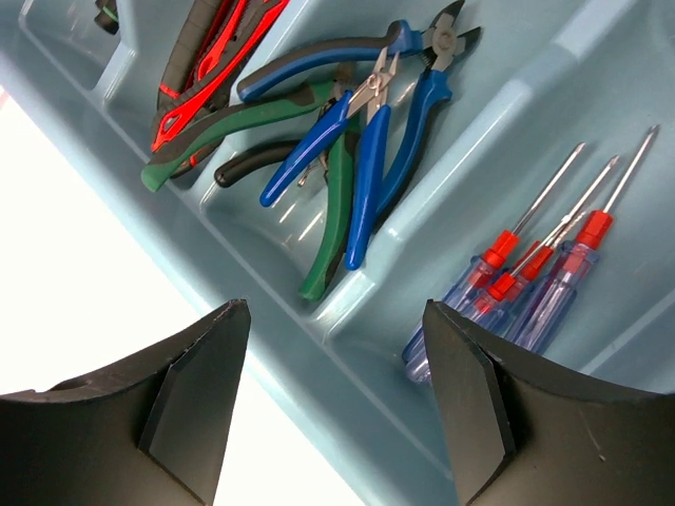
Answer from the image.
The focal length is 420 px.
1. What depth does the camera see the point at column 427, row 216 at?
about 20.1 centimeters
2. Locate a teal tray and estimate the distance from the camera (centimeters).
column 264, row 279, 25.9 centimeters
